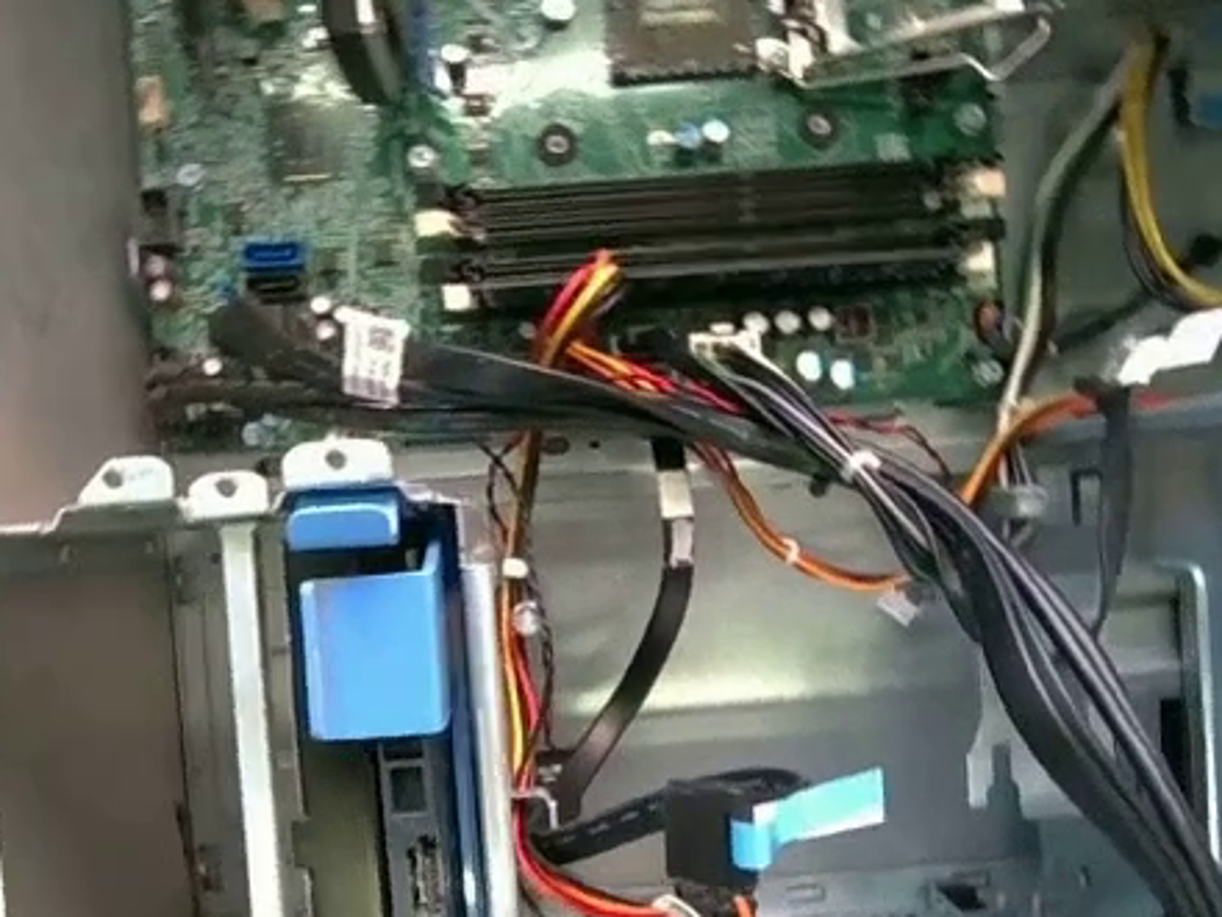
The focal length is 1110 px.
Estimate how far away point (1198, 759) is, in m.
0.233
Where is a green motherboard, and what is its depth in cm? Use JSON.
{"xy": [590, 45], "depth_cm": 31.2}
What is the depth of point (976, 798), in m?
0.274
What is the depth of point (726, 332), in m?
0.291
